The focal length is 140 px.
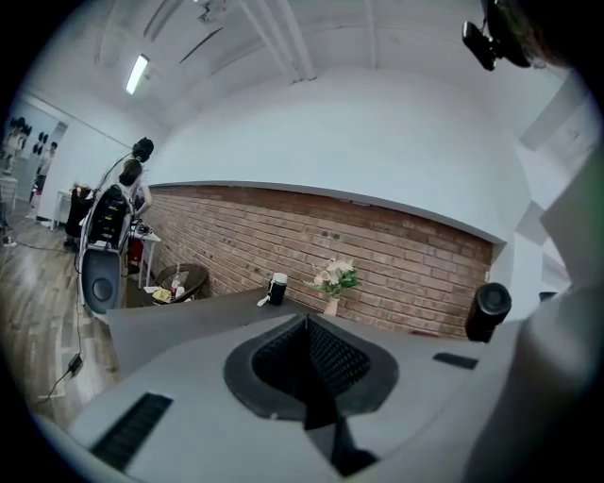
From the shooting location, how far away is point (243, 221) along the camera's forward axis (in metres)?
1.077

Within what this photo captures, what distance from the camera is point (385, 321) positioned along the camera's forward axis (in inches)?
26.39

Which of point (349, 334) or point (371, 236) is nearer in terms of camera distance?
point (349, 334)

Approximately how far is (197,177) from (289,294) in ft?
4.872

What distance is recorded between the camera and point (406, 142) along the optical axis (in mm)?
651

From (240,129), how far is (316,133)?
87.6cm

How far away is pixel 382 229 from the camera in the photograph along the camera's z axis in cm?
76.2

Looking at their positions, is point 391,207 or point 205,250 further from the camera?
point 205,250

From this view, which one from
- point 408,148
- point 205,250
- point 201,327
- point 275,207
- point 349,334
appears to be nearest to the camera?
point 349,334

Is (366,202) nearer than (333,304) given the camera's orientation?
No

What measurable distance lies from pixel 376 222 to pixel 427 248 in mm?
341

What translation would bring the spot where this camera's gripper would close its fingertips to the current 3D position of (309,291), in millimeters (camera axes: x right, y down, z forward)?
(28, 250, 720)

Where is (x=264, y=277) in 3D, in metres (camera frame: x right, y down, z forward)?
(-0.262, 0.246, 0.935)

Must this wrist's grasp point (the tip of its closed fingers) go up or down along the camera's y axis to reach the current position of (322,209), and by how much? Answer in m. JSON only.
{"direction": "up", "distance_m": 0.260}

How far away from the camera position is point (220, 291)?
1.036 m

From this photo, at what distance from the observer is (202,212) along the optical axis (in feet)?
4.210

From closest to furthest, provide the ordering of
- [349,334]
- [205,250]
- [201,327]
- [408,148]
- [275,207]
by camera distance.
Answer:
[349,334] < [201,327] < [408,148] < [275,207] < [205,250]

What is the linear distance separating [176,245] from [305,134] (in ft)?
5.959

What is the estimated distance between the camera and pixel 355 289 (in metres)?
0.756

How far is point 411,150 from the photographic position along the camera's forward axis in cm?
63.4

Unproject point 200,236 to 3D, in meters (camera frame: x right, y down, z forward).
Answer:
(-1.014, -0.055, 1.229)

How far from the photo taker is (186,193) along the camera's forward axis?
148.6 centimetres

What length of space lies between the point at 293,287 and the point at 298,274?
3.51 inches

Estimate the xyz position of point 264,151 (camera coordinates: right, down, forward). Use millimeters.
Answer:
(-297, -701, 970)

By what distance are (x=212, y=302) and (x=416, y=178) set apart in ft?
3.800

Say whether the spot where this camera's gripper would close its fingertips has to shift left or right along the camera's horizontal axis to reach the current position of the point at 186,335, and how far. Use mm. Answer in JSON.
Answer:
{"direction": "left", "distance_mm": 323}

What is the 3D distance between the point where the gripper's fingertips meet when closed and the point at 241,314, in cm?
51.7
